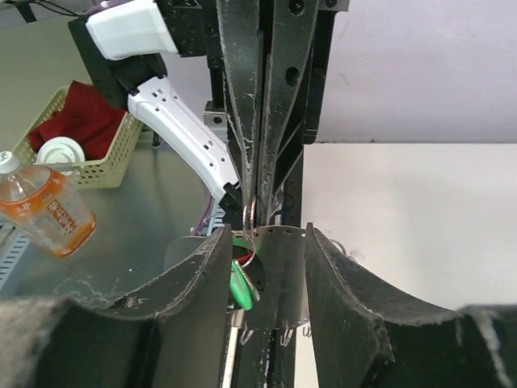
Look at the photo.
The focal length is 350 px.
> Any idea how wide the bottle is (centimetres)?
~10 cm
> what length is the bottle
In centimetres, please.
~18 cm
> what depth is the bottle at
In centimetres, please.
~53 cm
